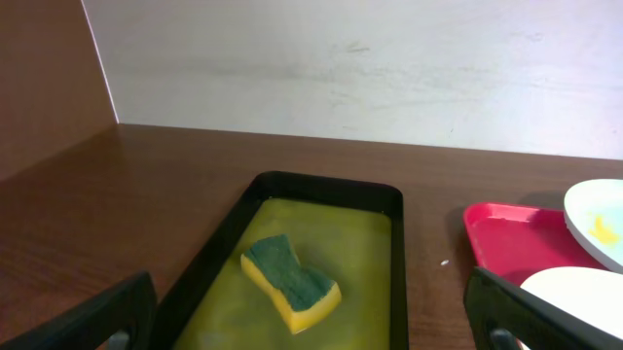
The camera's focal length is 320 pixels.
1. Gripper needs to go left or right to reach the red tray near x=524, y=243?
right
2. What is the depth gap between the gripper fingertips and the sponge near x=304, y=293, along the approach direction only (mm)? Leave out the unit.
128
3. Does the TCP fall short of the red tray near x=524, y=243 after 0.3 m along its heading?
No.
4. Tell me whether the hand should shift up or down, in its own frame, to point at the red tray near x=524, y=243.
down
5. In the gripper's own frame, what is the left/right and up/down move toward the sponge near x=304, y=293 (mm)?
left by 7; down by 137
